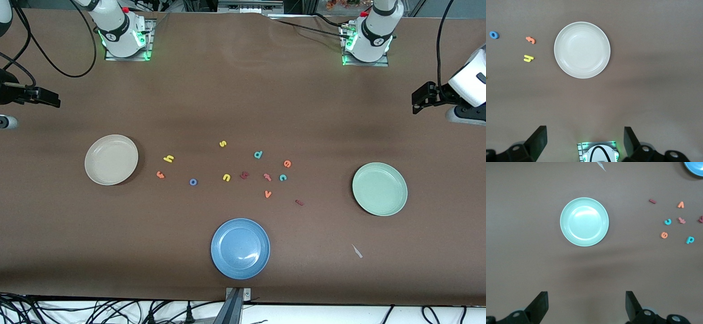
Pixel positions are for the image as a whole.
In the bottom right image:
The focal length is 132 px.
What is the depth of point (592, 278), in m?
0.594
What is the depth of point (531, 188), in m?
0.537
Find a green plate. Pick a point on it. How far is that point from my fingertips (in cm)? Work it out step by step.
Where the fingertips would meet: pixel (587, 293), depth: about 16.4 cm
Green plate: pixel (584, 221), depth: about 54.9 cm
Ahead = object depth - fingertip depth = 54.9 - 16.4 = 38.5 cm
Right of the fingertips: about -3.4 cm
Down from the fingertips: about -15.7 cm
Straight-line distance = sqrt(ahead^2 + right^2 + down^2) = sqrt(38.5^2 + (-3.4)^2 + (-15.7)^2) = 41.7 cm
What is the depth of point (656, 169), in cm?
51.5
